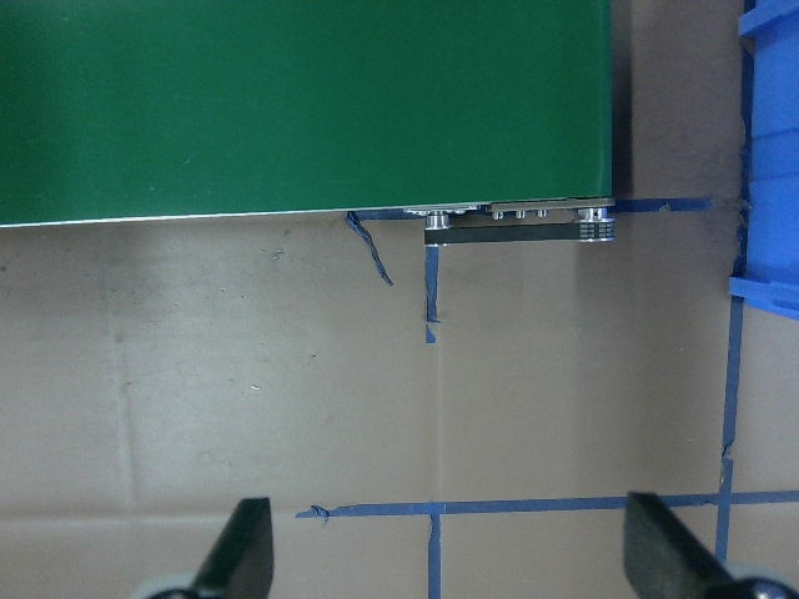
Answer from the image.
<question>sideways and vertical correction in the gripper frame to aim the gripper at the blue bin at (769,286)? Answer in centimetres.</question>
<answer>23.7 centimetres right, then 4.6 centimetres up</answer>
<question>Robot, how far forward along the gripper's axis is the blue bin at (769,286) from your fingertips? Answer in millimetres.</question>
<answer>235 millimetres</answer>
